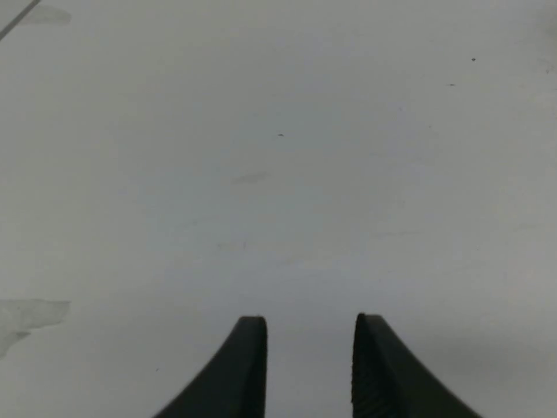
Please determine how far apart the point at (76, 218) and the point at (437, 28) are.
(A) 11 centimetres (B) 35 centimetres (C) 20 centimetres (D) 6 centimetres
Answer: (B)
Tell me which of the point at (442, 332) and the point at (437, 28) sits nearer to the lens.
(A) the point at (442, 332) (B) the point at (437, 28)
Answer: (A)
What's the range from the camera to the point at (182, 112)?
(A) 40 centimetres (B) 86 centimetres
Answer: (A)
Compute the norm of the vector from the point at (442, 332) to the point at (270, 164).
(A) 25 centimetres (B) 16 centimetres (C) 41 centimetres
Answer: (B)
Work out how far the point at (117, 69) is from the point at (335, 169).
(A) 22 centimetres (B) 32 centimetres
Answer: (A)
